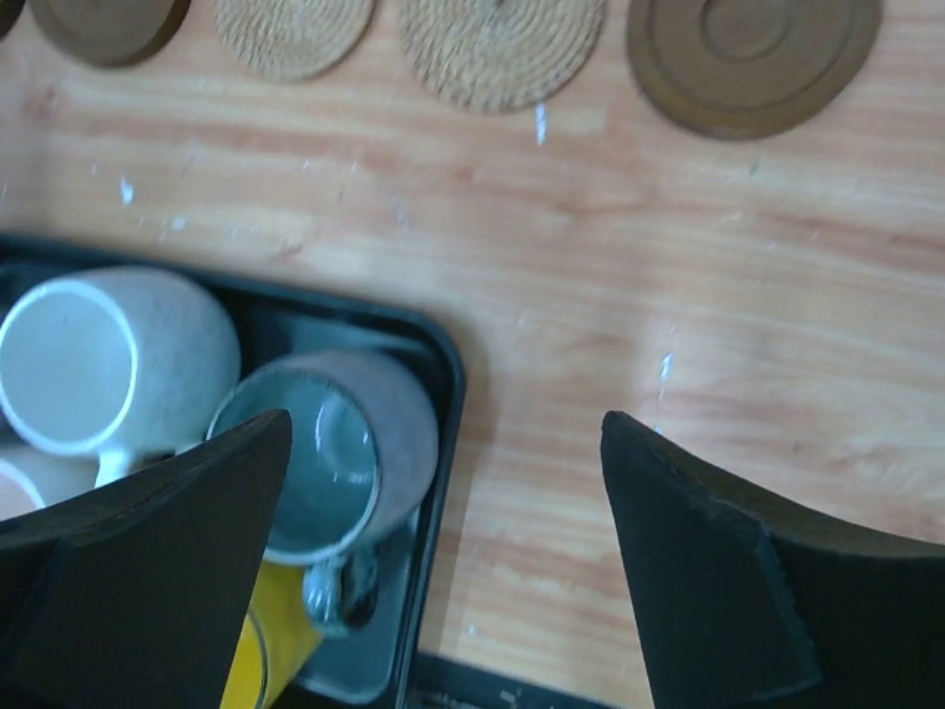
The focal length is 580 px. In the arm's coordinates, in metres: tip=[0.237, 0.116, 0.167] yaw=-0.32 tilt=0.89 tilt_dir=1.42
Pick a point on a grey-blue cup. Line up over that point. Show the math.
Grey-blue cup: pixel (316, 528)
Where the gripper would land: (515, 389)
Offset right in the image ~ -0.085 m
Offset up in the image ~ -0.062 m
Image right, in the arm's axes = (cos(yaw), sin(yaw)) = (cos(-0.32), sin(-0.32)) = (0.949, -0.315)
Image up, in the arm's axes = (-sin(yaw), cos(yaw)) = (0.315, 0.949)
Move = offset right * image right + offset up * image up = -0.085 * (0.949, -0.315) + (-0.062) * (0.315, 0.949) = (-0.100, -0.032) m
New position = tip + move = (0.237, 0.116) + (-0.100, -0.032) = (0.137, 0.084) m
Length of the move = sqrt((-0.100)**2 + (-0.032)**2) = 0.105 m
Lined up already (within 0.02 m)? 0.105 >= 0.02, so no
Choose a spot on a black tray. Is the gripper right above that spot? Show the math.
Black tray: pixel (281, 321)
Where the gripper would land: (515, 389)
Offset right in the image ~ -0.133 m
Offset up in the image ~ 0.036 m
Image right, in the arm's axes = (cos(yaw), sin(yaw)) = (cos(-0.32), sin(-0.32)) = (0.949, -0.315)
Image up, in the arm's axes = (-sin(yaw), cos(yaw)) = (0.315, 0.949)
Move = offset right * image right + offset up * image up = -0.133 * (0.949, -0.315) + 0.036 * (0.315, 0.949) = (-0.115, 0.076) m
New position = tip + move = (0.237, 0.116) + (-0.115, 0.076) = (0.122, 0.192) m
Length of the move = sqrt((-0.115)**2 + 0.076**2) = 0.138 m
Lined up (within 0.02 m)? 0.138 >= 0.02, so no
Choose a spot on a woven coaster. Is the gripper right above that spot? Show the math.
Woven coaster: pixel (490, 55)
Where the gripper would land: (515, 389)
Offset right in the image ~ -0.012 m
Offset up in the image ~ 0.172 m
Image right, in the arm's axes = (cos(yaw), sin(yaw)) = (cos(-0.32), sin(-0.32)) = (0.949, -0.315)
Image up, in the arm's axes = (-sin(yaw), cos(yaw)) = (0.315, 0.949)
Move = offset right * image right + offset up * image up = -0.012 * (0.949, -0.315) + 0.172 * (0.315, 0.949) = (0.043, 0.167) m
New position = tip + move = (0.237, 0.116) + (0.043, 0.167) = (0.280, 0.283) m
Length of the move = sqrt(0.043**2 + 0.167**2) = 0.172 m
Lined up (within 0.02 m)? 0.172 >= 0.02, so no
